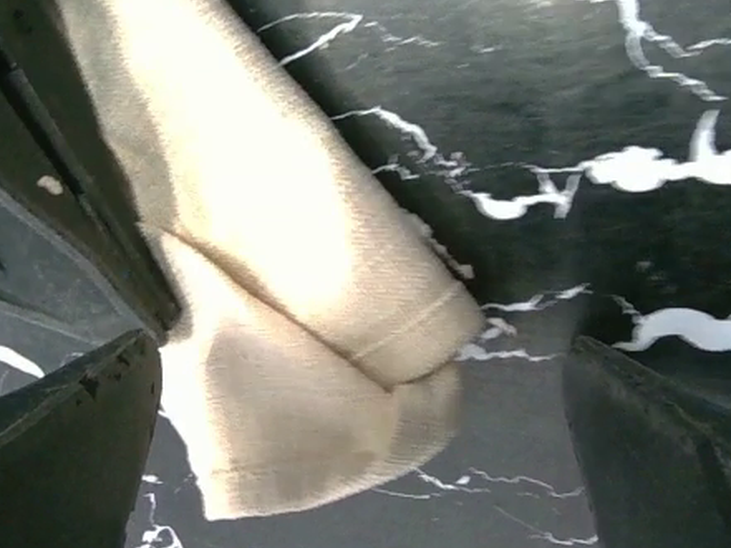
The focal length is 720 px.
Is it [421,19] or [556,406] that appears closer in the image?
[421,19]

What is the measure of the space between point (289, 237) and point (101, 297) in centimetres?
4.1

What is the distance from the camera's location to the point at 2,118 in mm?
131

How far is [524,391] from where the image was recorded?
0.160 m

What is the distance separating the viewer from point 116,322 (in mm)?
156

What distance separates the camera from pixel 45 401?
0.338ft

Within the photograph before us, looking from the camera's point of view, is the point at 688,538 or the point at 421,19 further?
the point at 421,19

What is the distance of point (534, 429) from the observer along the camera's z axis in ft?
0.534

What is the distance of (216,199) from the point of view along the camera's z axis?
0.154 metres

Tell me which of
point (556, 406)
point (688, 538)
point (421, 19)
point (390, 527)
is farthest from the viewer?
point (390, 527)

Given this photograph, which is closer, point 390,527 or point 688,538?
point 688,538

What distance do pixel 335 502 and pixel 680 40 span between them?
5.65 inches

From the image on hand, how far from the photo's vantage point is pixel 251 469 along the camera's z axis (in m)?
0.159

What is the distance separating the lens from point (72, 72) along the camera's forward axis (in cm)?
15.1

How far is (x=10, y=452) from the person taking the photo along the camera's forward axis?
0.289 ft

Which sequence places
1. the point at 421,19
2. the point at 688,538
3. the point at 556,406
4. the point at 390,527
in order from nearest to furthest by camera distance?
the point at 688,538
the point at 421,19
the point at 556,406
the point at 390,527

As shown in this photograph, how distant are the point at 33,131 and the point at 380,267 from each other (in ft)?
0.242

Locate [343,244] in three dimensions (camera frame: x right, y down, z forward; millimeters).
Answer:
(-4, -6, 145)

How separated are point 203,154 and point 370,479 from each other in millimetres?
78

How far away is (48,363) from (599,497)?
17.3cm

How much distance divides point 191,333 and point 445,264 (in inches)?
2.31

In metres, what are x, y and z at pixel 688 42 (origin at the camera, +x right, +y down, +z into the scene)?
(0.055, -0.039, 0.120)

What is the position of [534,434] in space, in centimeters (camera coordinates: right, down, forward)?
(3.9, 3.7, 16.3)
